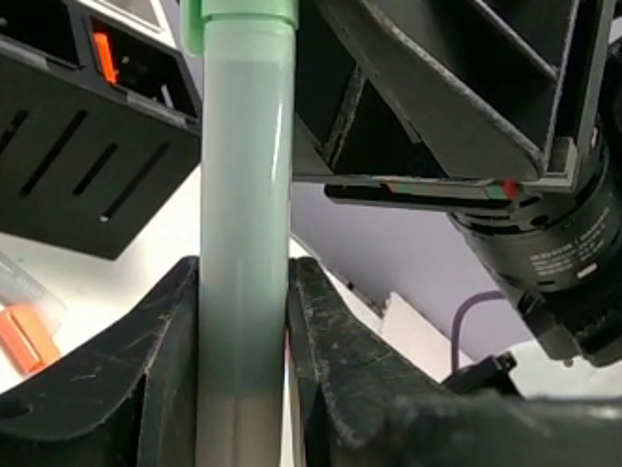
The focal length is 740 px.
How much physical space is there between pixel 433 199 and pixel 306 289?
0.241ft

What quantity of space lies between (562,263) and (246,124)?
0.17 meters

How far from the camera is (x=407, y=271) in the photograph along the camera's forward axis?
32.64 inches

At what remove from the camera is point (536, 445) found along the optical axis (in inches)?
1.35

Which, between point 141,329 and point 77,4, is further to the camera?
point 77,4

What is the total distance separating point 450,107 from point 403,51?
0.02m

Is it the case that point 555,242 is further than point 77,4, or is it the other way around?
point 77,4

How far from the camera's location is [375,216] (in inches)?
31.95

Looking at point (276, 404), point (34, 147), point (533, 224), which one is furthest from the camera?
point (34, 147)

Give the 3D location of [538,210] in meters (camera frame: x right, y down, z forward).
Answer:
(0.068, -0.007, 0.225)

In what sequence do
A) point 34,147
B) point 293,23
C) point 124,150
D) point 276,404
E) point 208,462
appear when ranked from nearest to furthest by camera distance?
point 276,404, point 208,462, point 293,23, point 34,147, point 124,150

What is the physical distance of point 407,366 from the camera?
88mm

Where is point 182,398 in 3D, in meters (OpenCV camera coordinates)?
(-0.014, 0.017, 0.078)

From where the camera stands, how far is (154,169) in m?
0.49

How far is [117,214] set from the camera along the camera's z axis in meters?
0.51

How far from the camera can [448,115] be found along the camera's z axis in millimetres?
139

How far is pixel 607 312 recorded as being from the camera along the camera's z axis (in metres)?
0.28

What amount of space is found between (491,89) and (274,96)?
5.8cm

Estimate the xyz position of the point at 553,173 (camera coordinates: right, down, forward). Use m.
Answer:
(0.052, -0.013, 0.161)

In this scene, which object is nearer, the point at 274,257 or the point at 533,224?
the point at 274,257

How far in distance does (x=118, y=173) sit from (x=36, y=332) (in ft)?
0.38

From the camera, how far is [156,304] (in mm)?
109

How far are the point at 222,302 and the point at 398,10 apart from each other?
0.06 meters
